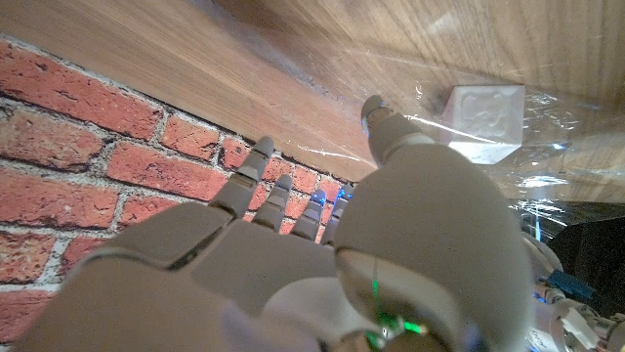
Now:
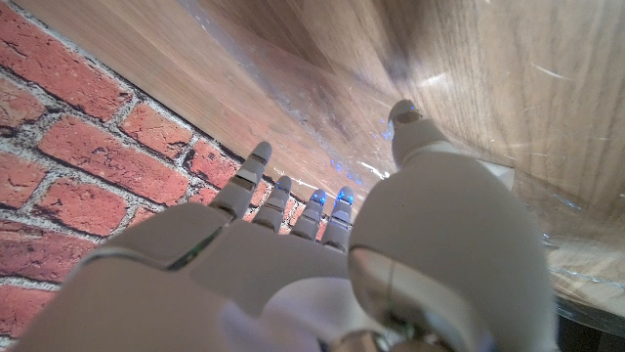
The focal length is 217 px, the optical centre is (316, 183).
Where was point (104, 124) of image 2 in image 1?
[149, 143]
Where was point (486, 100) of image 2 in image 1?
[491, 30]
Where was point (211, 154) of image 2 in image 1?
[238, 148]
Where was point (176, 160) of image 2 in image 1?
[211, 160]
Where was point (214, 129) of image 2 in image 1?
[237, 123]
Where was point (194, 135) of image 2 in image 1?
[220, 134]
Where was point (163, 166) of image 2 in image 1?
[203, 168]
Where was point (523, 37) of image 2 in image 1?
out of view
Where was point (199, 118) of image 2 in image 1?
[223, 117]
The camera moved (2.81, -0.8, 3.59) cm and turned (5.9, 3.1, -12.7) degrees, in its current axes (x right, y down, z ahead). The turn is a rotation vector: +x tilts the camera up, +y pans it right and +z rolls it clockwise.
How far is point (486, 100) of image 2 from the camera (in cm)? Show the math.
Same point in image 1: (491, 30)
Lens distortion: small, but non-square pixels can throw off triangulation
Depth by eye: about 12.6 cm
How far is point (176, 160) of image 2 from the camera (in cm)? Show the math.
Same point in image 1: (211, 160)
Lens distortion: small
Without the rotation = (211, 160) rotated by (-5.9, -3.1, 12.7) degrees = (203, 158)
Parallax in x = 203 - 176 = 27 px
Pixels from centre = 203 - 316 = -113 px
Depth = (focal length * move right - pixels from centre * move ahead) / parallax = (217 * 2.81 - (-113) * 3.59) / 27 = (609.77 - (-405.67)) / 27 = 1015.44 / 27 = 37.6 cm
